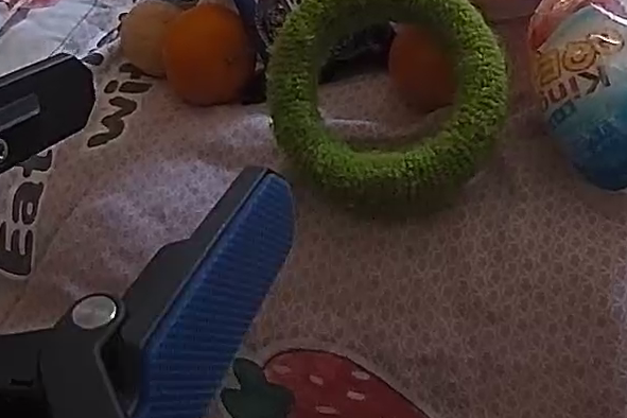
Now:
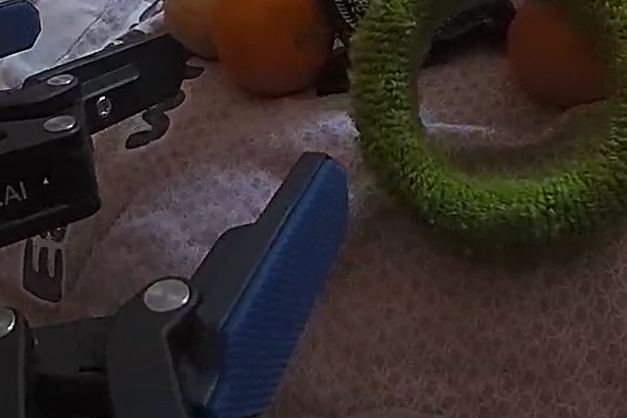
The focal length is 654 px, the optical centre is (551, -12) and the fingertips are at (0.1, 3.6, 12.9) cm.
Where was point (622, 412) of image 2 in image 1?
[472, 337]
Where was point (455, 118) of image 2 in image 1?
[347, 117]
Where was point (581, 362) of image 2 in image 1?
[439, 296]
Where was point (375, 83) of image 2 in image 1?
[284, 80]
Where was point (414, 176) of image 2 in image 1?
[312, 148]
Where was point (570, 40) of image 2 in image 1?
[434, 56]
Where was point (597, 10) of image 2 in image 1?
[447, 28]
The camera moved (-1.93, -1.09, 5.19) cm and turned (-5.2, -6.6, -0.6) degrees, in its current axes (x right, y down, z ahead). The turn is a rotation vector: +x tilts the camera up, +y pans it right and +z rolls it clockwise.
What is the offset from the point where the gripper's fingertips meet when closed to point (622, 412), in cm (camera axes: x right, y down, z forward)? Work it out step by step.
Match in image 1: (472, 337)
Lens distortion: too large to triangulate
Depth by eye ≈ 12.1 cm
Right of the camera ≈ 1.6 cm
Down from the camera ≈ 9.3 cm
From the fingertips = (right, down, depth) - fingertips = (1.6, 9.3, 12.1) - (0.1, 3.6, 12.9) = (1.5, 5.7, -0.8) cm
Between the fingers? no
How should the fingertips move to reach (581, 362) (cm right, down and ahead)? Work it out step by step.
Match in image 1: (439, 296)
Lens distortion: too large to triangulate
Depth by eye ≈ 12.8 cm
Right of the camera ≈ 0.7 cm
Down from the camera ≈ 8.3 cm
From the fingertips = (right, down, depth) - fingertips = (0.7, 8.3, 12.8) - (0.1, 3.6, 12.9) = (0.6, 4.7, -0.1) cm
Between the fingers? no
